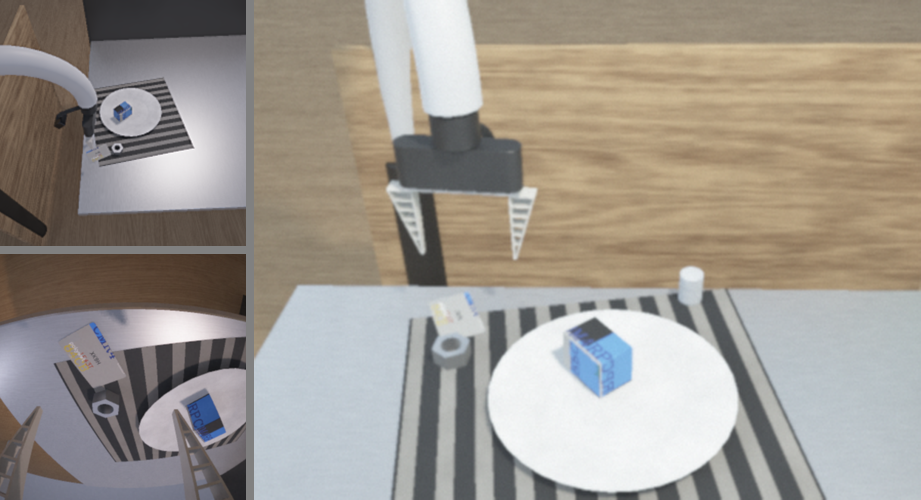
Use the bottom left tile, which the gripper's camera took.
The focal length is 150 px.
What is the depth value of the nut at x=105, y=399 in m? A rough figure will do. Just the number. -> 0.21
Is it the case that the spot at pixel x=106, y=382 lies farther from the camera than the card at x=92, y=355? (yes/no) -> Yes.
From the card at x=92, y=355, how far is the box at x=205, y=418 in m? A rough figure will do. Just the number. -> 0.18
Compute the depth of the box at x=205, y=418 in camera coordinates. Use m. A rough figure will do. Just the number. -> 0.20
Let me know the depth of the spot at pixel x=136, y=285. Use m. A rough figure will do. Just the number. -> 0.64
distance from camera to the spot at pixel x=127, y=310 in m? A rough figure will do. Just the number. -> 0.15
